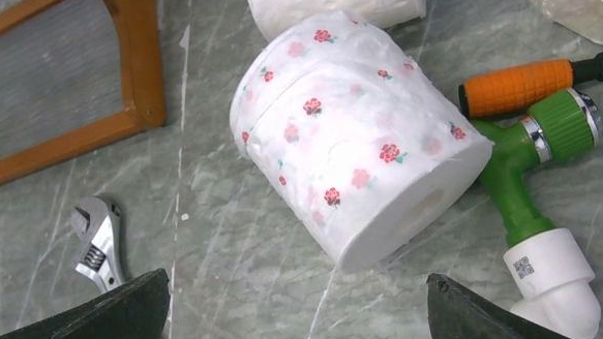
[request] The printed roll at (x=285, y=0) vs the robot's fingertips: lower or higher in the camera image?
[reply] Higher
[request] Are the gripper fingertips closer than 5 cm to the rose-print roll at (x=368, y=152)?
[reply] No
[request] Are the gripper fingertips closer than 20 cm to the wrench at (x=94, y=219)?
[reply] No
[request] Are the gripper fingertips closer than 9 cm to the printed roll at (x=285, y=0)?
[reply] No
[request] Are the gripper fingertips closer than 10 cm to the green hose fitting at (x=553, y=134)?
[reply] No
